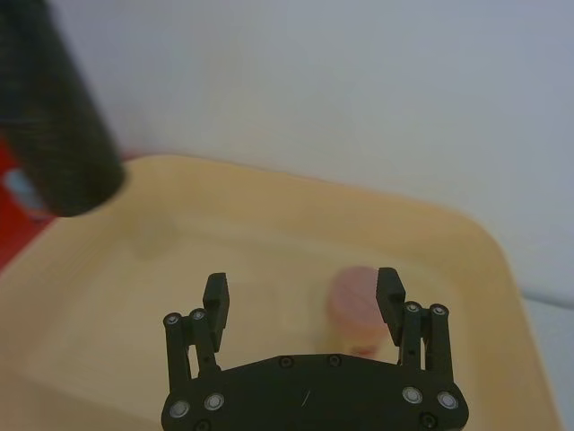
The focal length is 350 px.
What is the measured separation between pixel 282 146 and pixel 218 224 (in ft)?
0.38

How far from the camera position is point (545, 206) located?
0.925 feet

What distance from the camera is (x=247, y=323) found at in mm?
308

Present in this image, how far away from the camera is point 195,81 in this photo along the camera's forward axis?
12.08 inches

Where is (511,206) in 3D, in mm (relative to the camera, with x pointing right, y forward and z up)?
(185, 291, 8)

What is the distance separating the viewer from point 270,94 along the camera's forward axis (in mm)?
293

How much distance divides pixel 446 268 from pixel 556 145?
139 millimetres

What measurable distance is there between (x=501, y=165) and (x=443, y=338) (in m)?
0.19

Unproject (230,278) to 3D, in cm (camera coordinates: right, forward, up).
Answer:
(-5.5, 33.9, -6.1)

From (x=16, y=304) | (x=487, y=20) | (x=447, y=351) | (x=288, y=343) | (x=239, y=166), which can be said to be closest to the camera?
(x=447, y=351)

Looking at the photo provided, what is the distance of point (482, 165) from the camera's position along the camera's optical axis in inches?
10.75

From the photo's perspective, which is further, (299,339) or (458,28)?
(299,339)

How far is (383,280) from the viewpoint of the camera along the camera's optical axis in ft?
0.55

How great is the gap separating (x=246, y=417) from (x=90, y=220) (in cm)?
26.7

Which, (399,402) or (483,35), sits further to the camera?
(483,35)

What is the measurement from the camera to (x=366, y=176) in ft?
1.03

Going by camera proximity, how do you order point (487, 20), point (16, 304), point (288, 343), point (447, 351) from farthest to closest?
1. point (288, 343)
2. point (16, 304)
3. point (487, 20)
4. point (447, 351)

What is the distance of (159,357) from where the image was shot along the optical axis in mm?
285

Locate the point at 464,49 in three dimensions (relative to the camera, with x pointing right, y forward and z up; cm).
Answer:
(11.3, 22.5, 10.7)

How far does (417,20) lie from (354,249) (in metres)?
0.21

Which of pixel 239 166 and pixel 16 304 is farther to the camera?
pixel 239 166

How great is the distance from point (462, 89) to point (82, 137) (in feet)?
0.77

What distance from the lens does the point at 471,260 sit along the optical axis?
32.2 cm
